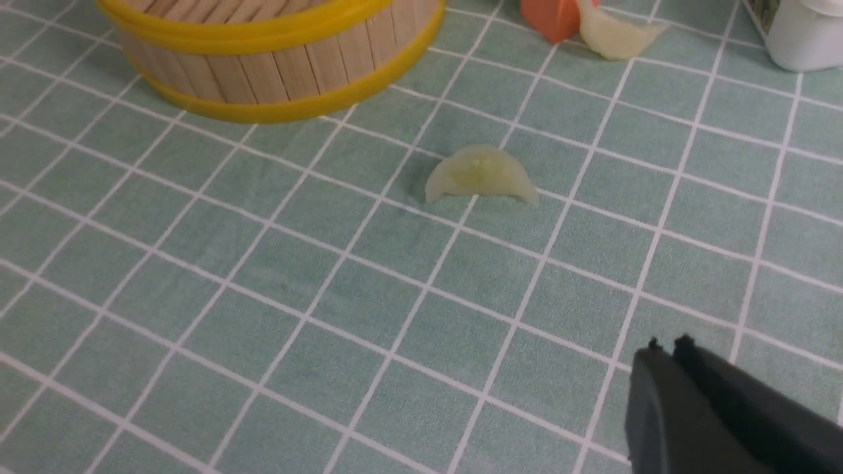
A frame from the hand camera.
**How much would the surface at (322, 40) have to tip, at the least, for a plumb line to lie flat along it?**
roughly 1°

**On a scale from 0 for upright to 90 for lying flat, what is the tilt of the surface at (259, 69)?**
roughly 1°

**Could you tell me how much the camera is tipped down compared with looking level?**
roughly 58°

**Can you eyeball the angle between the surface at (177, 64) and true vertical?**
roughly 2°

